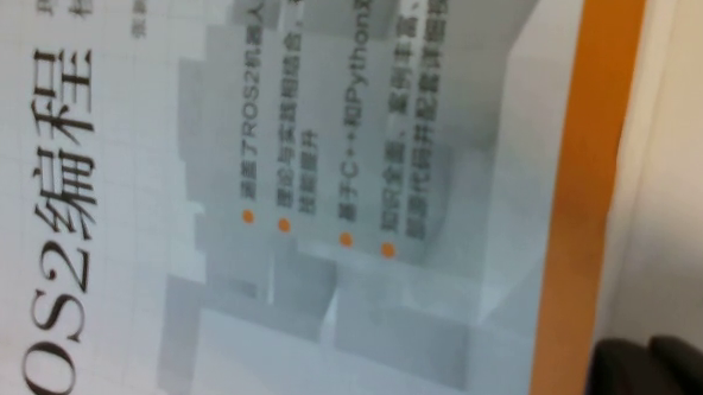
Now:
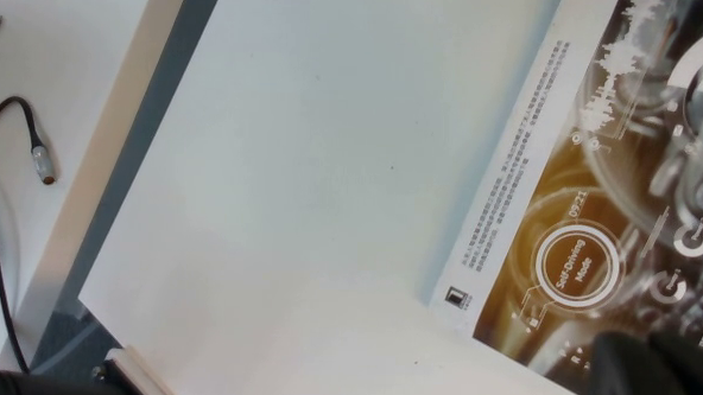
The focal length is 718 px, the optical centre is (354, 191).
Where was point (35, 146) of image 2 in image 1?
out of view
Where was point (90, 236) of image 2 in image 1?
out of view
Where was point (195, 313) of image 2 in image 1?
out of view
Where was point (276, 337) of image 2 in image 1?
out of view
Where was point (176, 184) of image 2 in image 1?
out of view
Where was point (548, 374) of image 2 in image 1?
out of view
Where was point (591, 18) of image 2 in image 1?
out of view
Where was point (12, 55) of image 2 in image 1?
out of view
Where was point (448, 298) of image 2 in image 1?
out of view
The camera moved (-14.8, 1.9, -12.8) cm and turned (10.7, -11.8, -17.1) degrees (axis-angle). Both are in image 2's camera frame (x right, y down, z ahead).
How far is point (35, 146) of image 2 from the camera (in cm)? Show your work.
In image 1: out of view, so can't triangulate
Estimated depth ≈ 68.7 cm
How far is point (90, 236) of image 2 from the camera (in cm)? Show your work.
In image 1: out of view, so can't triangulate
Estimated depth ≈ 66.5 cm
